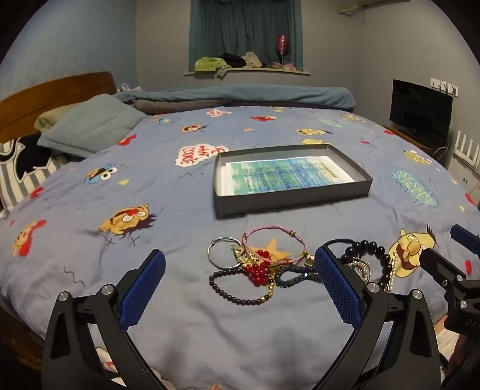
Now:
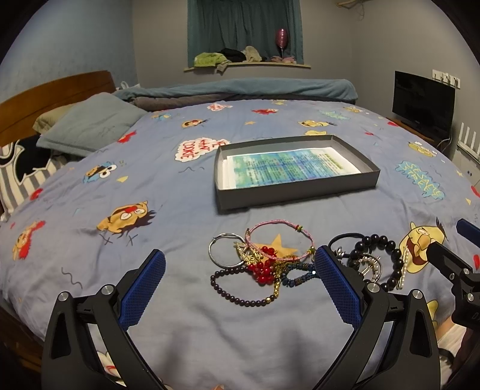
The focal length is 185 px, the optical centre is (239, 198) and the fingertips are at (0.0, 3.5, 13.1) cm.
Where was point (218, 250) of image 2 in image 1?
[217, 252]
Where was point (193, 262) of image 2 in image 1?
[193, 261]
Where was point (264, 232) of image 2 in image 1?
[260, 236]
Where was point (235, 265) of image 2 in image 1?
[232, 267]
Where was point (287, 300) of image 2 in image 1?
[281, 300]
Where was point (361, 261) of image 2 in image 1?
[351, 265]
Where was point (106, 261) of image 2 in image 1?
[109, 261]
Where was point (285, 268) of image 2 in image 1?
[279, 270]
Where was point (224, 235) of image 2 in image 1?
[222, 239]
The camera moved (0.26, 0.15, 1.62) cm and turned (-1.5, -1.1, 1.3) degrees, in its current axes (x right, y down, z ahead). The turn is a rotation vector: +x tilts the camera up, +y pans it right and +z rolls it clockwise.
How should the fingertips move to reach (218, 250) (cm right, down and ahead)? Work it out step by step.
Match in image 1: (217, 252)
Lens distortion: small
Without the rotation = (217, 252) rotated by (1.5, 1.1, -1.3) degrees = (222, 247)
Disparity in x = 222 - 218 = 4 px, too small to triangulate
Depth ≈ 22.0 cm
Right of the camera ≈ -2.6 cm
Down from the camera ≈ 6.4 cm
From the fingertips = (right, down, depth) - fingertips = (-2.6, 6.4, 22.0) - (0.0, 3.5, 13.1) = (-2.6, 2.9, 8.9) cm
Between the fingers? no
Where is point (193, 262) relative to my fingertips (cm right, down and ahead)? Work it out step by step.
Match in image 1: (193, 261)
Lens distortion: small
Without the rotation = (193, 261) rotated by (1.5, 1.1, -1.3) degrees = (198, 256)
Disparity in y = 256 - 262 = -6 px, too small to triangulate
Depth ≈ 20.7 cm
Right of the camera ≈ -5.5 cm
Down from the camera ≈ 7.7 cm
From the fingertips = (right, down, depth) - fingertips = (-5.5, 7.7, 20.7) - (0.0, 3.5, 13.1) = (-5.5, 4.2, 7.6) cm
Between the fingers? no
